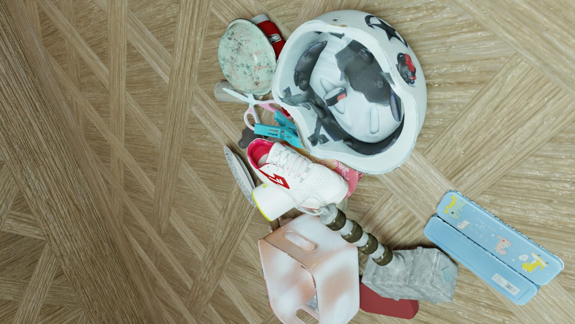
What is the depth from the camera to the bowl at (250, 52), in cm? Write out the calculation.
Opposite edges: (245, 19), (245, 93)
True size parallel to the image plane ≈ 14.7 cm
Size in the image = 93 - 19 = 74 px
Focal length ≈ 410 px
Depth = focal length * true size / size in the image = 410 * 14.7 / 74 = 81.4 cm
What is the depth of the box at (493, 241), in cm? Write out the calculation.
Opposite edges: (437, 206), (551, 281)
True size parallel to the image plane ≈ 23.8 cm
Size in the image = sqrt((551 - 437)^2 + (281 - 206)^2) = 136 px
Depth = focal length * true size / size in the image = 410 * 23.8 / 136 = 71.8 cm
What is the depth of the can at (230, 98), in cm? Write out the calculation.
Opposite edges: (218, 81), (259, 99)
True size parallel to the image plane ≈ 11.0 cm
Size in the image = sqrt((259 - 218)^2 + (99 - 81)^2) = 45 px
Depth = focal length * true size / size in the image = 410 * 11.0 / 45 = 100.2 cm
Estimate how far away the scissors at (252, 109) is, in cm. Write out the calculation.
Opposite edges: (224, 87), (256, 123)
True size parallel to the image plane ≈ 11.1 cm
Size in the image = sqrt((256 - 224)^2 + (123 - 87)^2) = 48 px
Depth = focal length * true size / size in the image = 410 * 11.1 / 48 = 94.8 cm
